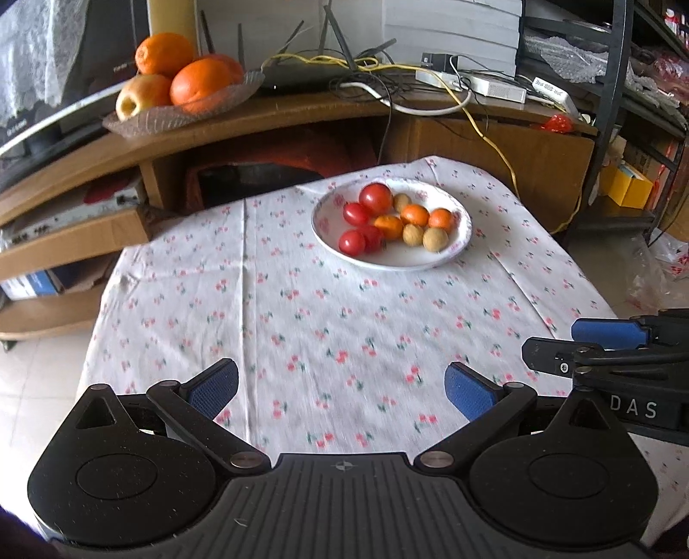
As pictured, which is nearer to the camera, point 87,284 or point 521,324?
point 521,324

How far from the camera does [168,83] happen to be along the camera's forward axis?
0.313 metres

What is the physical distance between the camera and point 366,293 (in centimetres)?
32.4

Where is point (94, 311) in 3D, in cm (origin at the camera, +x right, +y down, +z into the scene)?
(-48.3, 4.0, 48.8)

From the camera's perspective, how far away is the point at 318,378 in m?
0.259

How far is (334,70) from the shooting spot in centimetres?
47.5

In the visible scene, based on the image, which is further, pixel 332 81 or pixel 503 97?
pixel 503 97

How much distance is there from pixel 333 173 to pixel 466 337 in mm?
340

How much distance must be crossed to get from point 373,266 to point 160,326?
8.87 inches

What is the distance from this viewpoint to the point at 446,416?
231 mm

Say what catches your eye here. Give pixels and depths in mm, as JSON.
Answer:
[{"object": "cloth-covered bench", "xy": [300, 310], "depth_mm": 310}, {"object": "white plate", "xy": [459, 241], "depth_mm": 333}]

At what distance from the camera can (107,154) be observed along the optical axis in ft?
1.071

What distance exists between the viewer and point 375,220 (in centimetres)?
36.0

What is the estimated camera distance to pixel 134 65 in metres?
0.384

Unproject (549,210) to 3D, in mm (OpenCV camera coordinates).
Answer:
(446, -173, 581)

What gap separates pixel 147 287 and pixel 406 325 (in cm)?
29.7

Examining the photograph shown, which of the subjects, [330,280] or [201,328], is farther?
[330,280]

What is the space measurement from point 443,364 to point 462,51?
800mm
